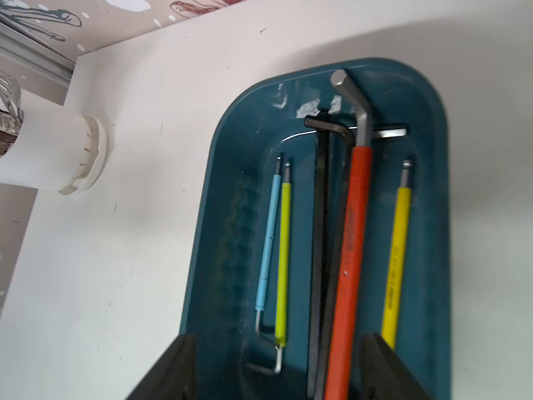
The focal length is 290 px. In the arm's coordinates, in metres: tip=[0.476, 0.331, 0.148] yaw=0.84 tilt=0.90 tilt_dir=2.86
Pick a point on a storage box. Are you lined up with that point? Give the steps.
Storage box: at (209, 203)
Spot straight below the gripper: (355, 319)
Offset right in the picture ≈ -0.094 m
Offset up in the picture ≈ 0.073 m
Picture right, in the arm's axes = (cos(yaw), sin(yaw)) = (cos(0.84), sin(0.84)) = (0.667, 0.745)
Picture up, in the arm's axes = (-sin(yaw), cos(yaw)) = (-0.745, 0.667)
Move = offset right × picture right + offset up × picture up = -0.094 × (0.667, 0.745) + 0.073 × (-0.745, 0.667) = (-0.117, -0.021) m
Target = tip + move = (0.476, 0.331) + (-0.117, -0.021) = (0.359, 0.310) m
Distance to move = √((-0.117)² + (-0.021)²) = 0.119 m
Lined up (within 0.02 m)? 0.119 ≥ 0.02, so no
